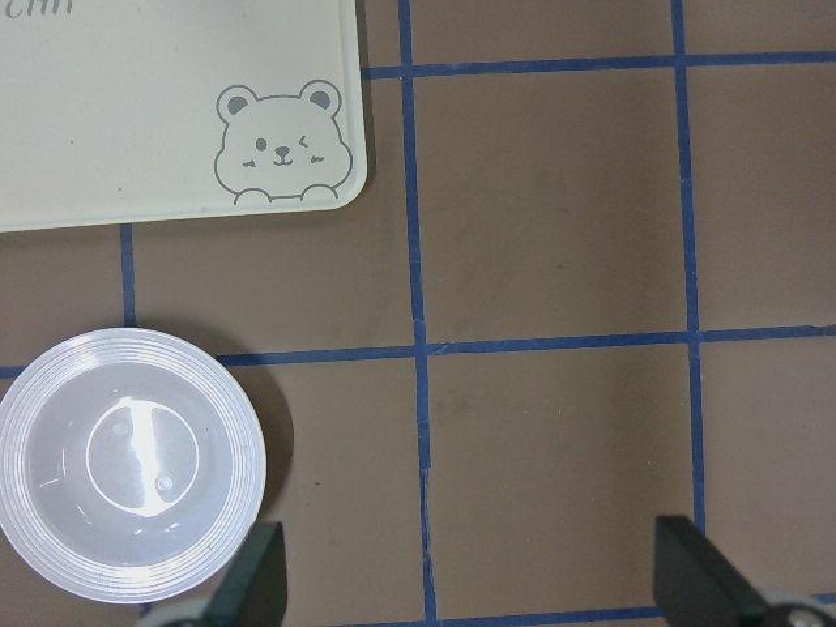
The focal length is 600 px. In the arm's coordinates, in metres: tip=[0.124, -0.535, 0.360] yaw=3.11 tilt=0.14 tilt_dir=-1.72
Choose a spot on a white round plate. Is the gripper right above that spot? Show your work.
White round plate: at (135, 464)
Going straight down, the gripper lands at: (430, 400)
Error right in the picture: about -0.252 m
Error up in the picture: about -0.050 m
Picture right, in the arm's axes = (cos(yaw), sin(yaw)) = (cos(3.11), sin(3.11)) = (-1.000, 0.032)
Picture up, in the arm's axes = (-sin(yaw), cos(yaw)) = (-0.032, -1.000)
Move = error right * picture right + error up * picture up = -0.252 * (-1.000, 0.032) + (-0.050) * (-0.032, -1.000) = (0.254, 0.042) m
Target = tip + move = (0.124, -0.535) + (0.254, 0.042) = (0.378, -0.493) m
Distance to move = sqrt(0.254^2 + 0.042^2) = 0.257 m
Lined up (within 0.02 m)? 0.257 >= 0.02, so no
